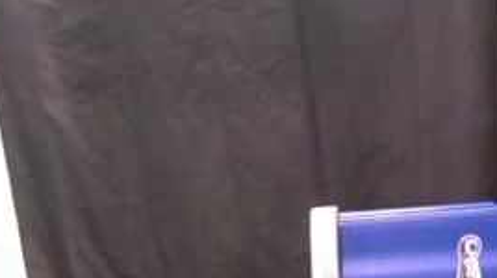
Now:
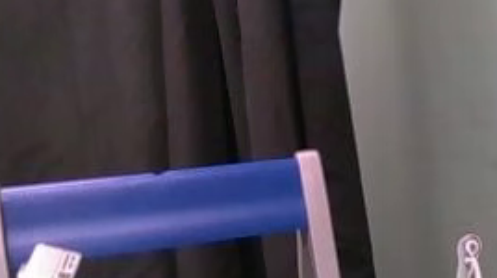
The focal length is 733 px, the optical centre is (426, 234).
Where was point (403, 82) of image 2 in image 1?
out of view
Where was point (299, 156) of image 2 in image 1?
out of view
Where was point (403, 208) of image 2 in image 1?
out of view
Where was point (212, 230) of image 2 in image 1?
out of view
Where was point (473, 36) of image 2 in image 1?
out of view
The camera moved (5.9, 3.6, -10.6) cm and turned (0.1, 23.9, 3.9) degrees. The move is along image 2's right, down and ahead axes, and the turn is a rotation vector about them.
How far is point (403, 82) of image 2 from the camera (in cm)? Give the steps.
Match in image 1: out of view, so can't triangulate
Estimated depth ≈ 136.8 cm
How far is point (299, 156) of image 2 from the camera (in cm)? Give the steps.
Match in image 1: out of view, so can't triangulate
Estimated depth ≈ 70.0 cm
